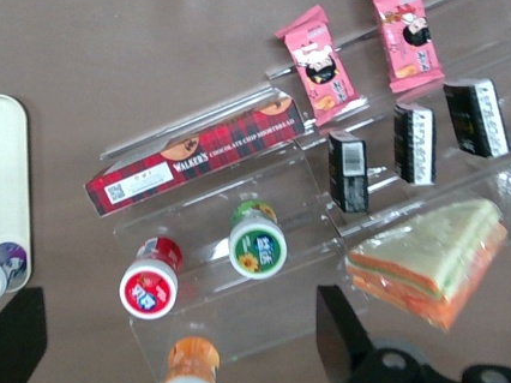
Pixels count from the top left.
To reach the sandwich near column 422, row 265, the hand has to go right.
Measured along the approach axis, the fingertips are short of the sandwich near column 422, row 265 by 19.8 cm.
